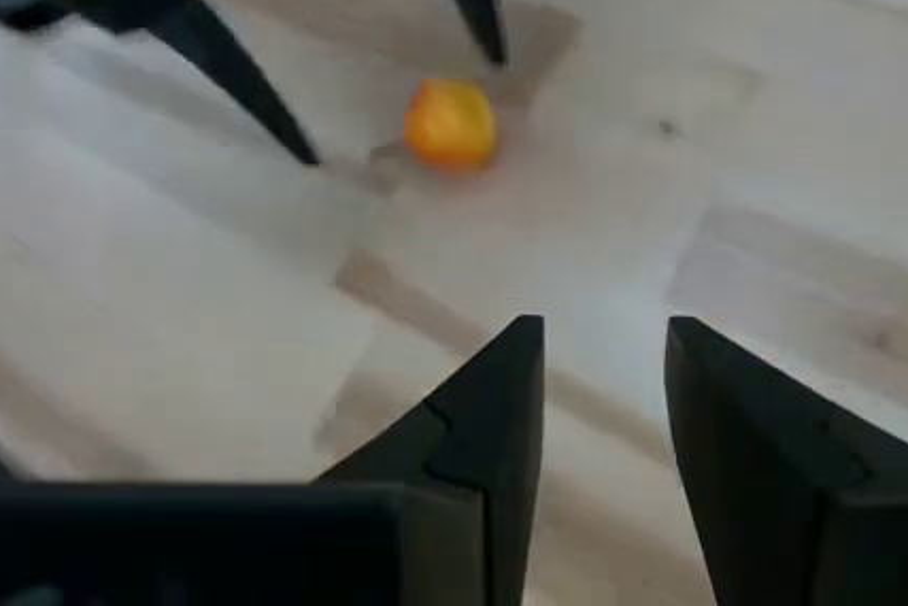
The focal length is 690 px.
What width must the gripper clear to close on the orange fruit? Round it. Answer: 3 centimetres
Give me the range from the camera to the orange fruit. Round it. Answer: 22 centimetres
